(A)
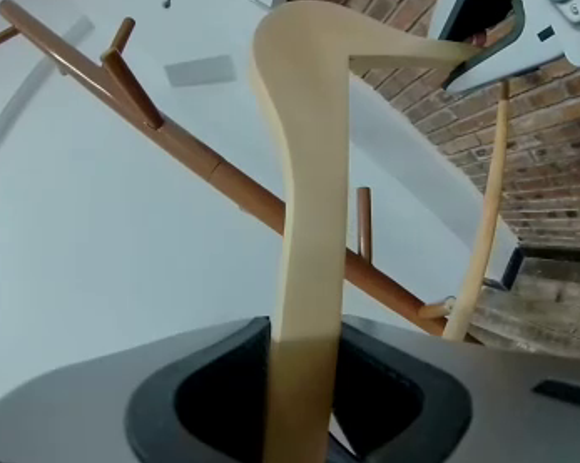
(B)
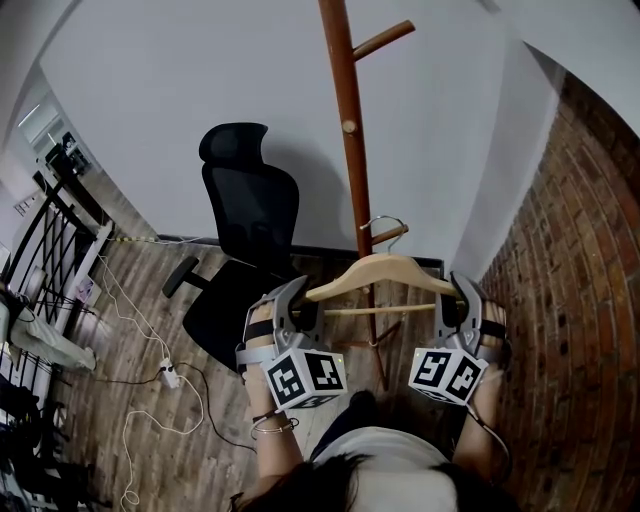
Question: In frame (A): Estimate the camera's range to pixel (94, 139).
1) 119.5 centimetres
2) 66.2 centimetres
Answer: 2)

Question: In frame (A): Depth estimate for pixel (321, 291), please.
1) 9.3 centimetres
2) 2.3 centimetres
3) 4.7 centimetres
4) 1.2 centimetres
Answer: 1)

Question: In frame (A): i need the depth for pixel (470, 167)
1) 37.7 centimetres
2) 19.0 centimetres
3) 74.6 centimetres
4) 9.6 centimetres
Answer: 3)

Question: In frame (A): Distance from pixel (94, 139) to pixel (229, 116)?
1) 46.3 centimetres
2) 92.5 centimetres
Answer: 1)

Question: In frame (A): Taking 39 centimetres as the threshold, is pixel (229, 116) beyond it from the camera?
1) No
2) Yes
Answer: 2)

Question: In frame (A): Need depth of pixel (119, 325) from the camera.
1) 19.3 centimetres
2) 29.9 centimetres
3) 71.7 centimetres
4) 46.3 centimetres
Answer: 3)

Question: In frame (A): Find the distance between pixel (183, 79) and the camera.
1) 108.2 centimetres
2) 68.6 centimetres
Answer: 2)

